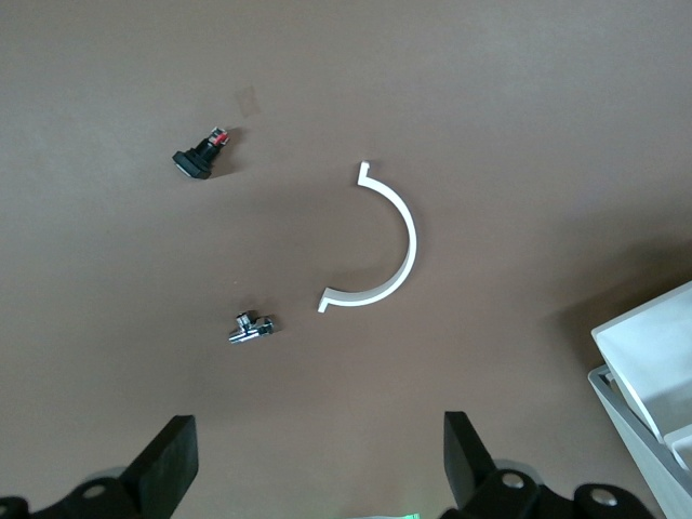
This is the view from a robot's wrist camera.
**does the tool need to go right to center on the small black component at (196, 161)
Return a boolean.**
False

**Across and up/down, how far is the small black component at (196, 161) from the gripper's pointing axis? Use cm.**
Left: 16 centimetres and up: 15 centimetres

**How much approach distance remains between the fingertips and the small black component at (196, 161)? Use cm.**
31 centimetres

